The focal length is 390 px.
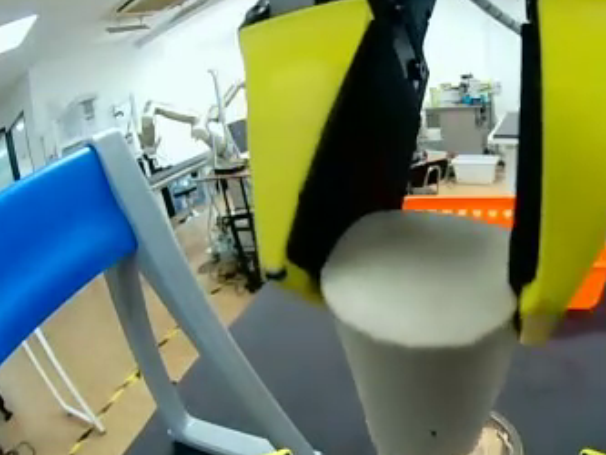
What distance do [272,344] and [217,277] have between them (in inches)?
92.48

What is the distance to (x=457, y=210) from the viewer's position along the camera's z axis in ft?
1.613

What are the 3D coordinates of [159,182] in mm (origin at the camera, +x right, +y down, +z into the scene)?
(-1126, -381, 2843)

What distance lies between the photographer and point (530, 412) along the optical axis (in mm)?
244

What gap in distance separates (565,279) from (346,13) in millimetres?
73

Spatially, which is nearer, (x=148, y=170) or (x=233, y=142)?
(x=233, y=142)

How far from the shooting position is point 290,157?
79 mm

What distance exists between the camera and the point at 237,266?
277.7cm

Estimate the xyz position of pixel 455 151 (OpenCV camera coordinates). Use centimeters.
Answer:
(146.4, -80.1, 361.9)

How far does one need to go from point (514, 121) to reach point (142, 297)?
216.2 centimetres

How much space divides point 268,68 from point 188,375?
41.4 centimetres

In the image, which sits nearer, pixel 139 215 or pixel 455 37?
pixel 139 215

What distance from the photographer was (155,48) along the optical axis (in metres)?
4.898

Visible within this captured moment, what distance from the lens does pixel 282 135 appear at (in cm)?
8.0

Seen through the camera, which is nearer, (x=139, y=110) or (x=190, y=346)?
(x=190, y=346)

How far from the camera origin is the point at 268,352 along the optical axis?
423mm

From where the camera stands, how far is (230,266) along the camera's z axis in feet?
9.232

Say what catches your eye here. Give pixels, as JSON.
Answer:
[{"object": "pale stopper", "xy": [415, 372]}]
